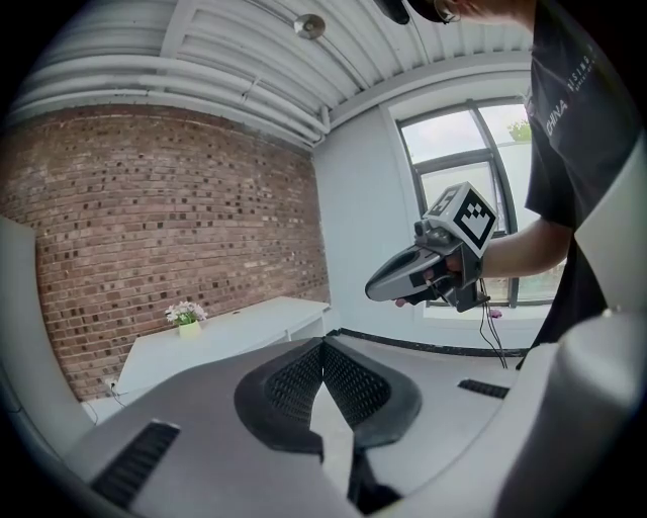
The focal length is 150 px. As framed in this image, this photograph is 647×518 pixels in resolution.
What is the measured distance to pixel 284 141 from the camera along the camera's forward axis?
1.58 metres

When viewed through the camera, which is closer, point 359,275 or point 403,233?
point 403,233

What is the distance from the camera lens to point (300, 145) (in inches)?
68.93

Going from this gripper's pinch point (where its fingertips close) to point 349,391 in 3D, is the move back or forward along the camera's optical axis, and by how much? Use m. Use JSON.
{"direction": "back", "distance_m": 0.036}

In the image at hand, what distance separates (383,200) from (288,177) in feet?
3.56

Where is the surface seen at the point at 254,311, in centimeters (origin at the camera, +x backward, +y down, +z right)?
(-109.2, 38.9, -52.1)

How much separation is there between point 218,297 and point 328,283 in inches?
52.49

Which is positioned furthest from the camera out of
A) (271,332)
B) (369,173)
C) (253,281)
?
(369,173)

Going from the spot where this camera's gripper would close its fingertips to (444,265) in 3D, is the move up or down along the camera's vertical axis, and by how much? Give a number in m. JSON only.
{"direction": "up", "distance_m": 0.047}

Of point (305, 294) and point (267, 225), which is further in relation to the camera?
point (305, 294)

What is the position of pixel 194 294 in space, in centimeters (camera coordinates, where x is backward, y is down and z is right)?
(-90.7, 24.9, -92.1)

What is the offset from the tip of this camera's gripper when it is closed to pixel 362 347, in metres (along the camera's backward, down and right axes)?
(-1.486, 0.949, 0.455)

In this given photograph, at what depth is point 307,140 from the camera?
1613 millimetres

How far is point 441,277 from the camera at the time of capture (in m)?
0.17

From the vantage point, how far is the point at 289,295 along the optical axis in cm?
155.7

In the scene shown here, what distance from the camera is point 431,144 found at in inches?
48.56

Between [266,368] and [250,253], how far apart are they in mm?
1351

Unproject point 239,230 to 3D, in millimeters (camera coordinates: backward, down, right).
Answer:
(-1196, -258, -704)

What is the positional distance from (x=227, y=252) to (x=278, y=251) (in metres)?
0.49

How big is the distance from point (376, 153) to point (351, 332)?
7.074 ft

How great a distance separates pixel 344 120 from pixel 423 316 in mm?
2389

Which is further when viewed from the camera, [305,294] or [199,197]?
[305,294]

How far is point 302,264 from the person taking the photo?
5.667ft

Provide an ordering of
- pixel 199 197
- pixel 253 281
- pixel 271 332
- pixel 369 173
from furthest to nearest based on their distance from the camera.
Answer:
pixel 369 173 → pixel 253 281 → pixel 199 197 → pixel 271 332

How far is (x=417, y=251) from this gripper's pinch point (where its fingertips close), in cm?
17.5

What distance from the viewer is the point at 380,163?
4.605 ft

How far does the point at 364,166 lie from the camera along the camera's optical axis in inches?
60.03
